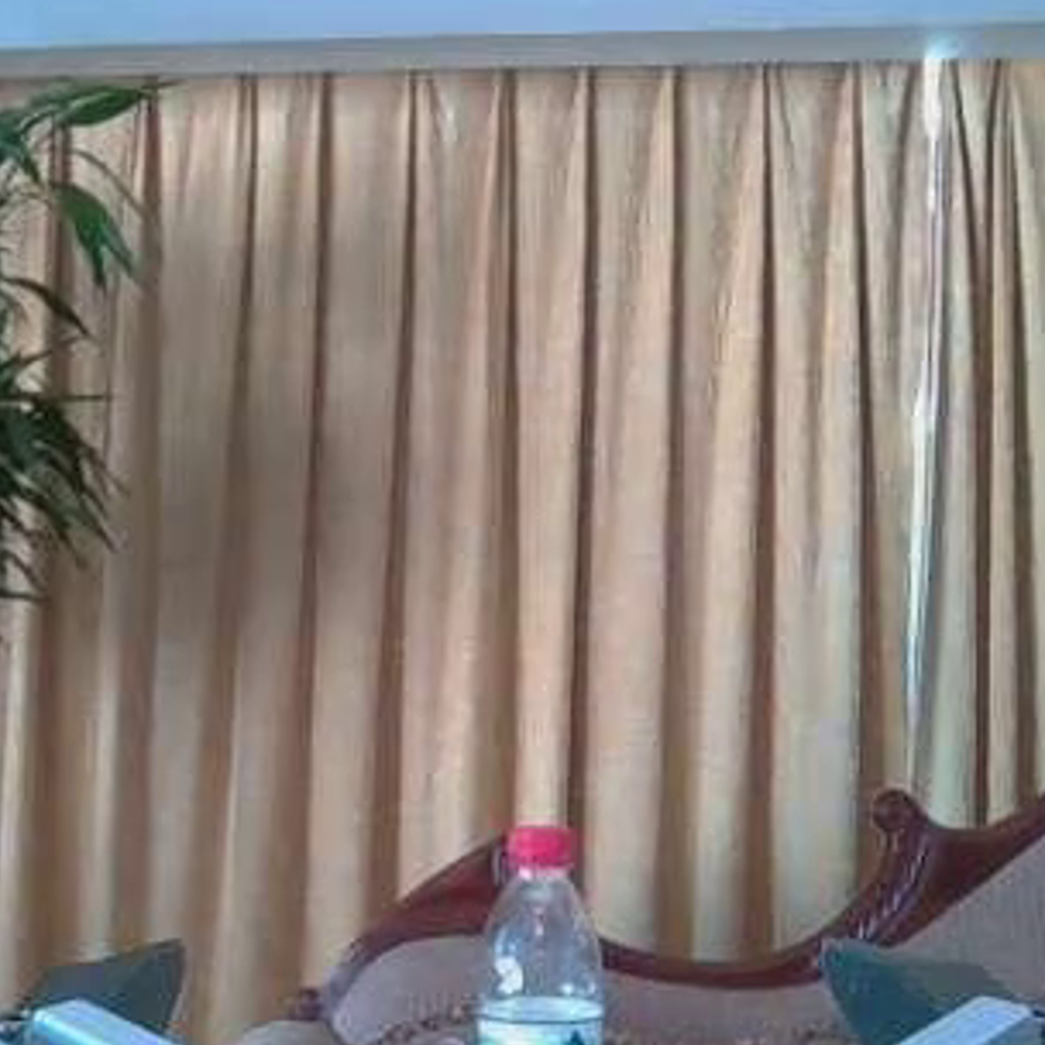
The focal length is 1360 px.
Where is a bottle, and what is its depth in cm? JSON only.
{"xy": [537, 957], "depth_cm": 66.1}
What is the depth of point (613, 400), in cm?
264.4
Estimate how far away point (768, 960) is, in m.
2.040
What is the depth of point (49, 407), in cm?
222.2
